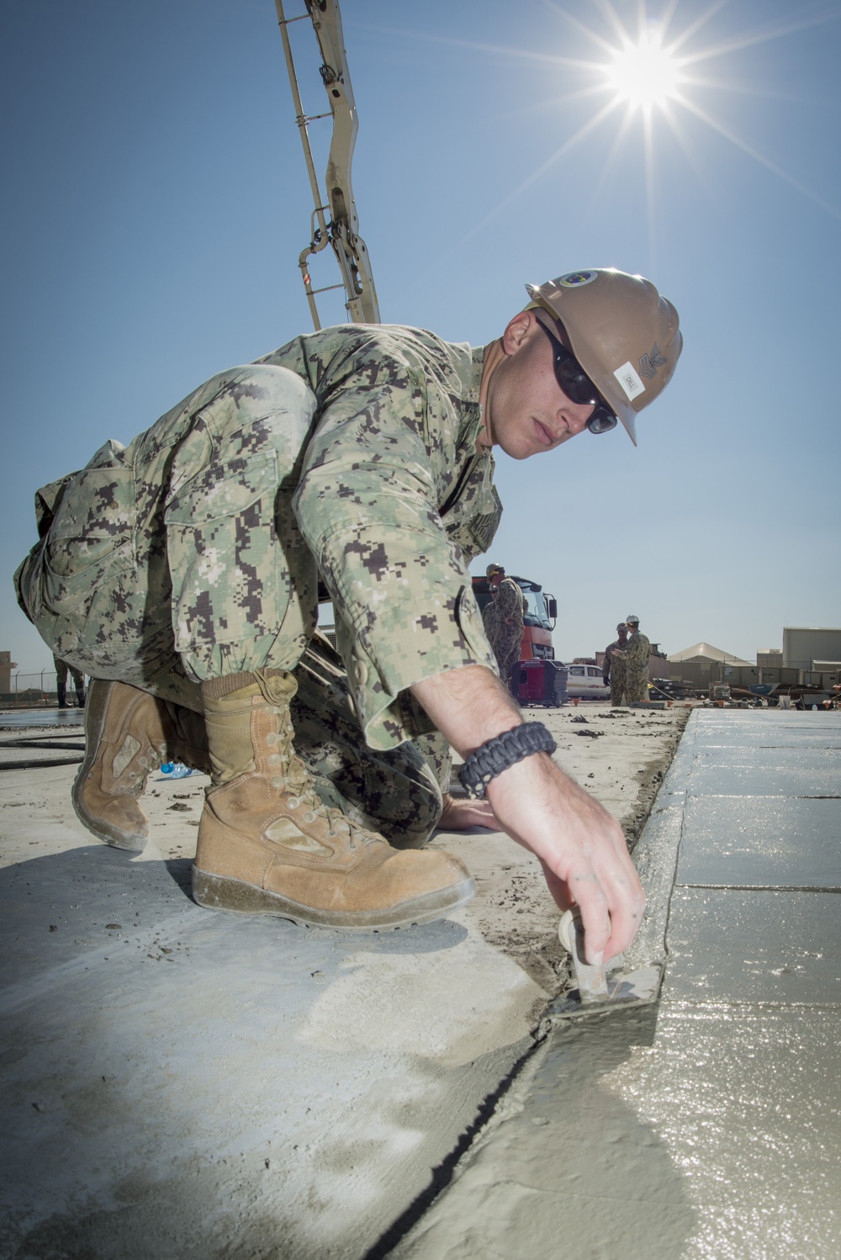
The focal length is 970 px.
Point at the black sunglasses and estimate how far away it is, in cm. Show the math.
Location: (579, 386)
Opposite edges: (537, 320), (608, 431)
Size in the image = sqrt((608 - 537)^2 + (431 - 320)^2) = 132 px
Actual size ≈ 17.4 cm
Depth = focal length * actual size / size in the image = 970 * 17.4 / 132 = 127.9 cm
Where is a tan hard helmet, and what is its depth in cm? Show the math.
Location: (616, 334)
Opposite edges: (570, 271), (658, 394)
Size in the image = sqrt((658 - 570)^2 + (394 - 271)^2) = 151 px
Actual size ≈ 20.6 cm
Depth = focal length * actual size / size in the image = 970 * 20.6 / 151 = 132.3 cm
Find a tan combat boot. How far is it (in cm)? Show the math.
Location: (298, 828)
Opposite edges: (203, 695), (399, 926)
Size in the image = sqrt((399 - 203)^2 + (926 - 695)^2) = 303 px
Actual size ≈ 30.3 cm
Depth = focal length * actual size / size in the image = 970 * 30.3 / 303 = 97.0 cm
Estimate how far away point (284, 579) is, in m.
1.020
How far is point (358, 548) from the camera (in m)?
0.756
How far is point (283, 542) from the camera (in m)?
1.015
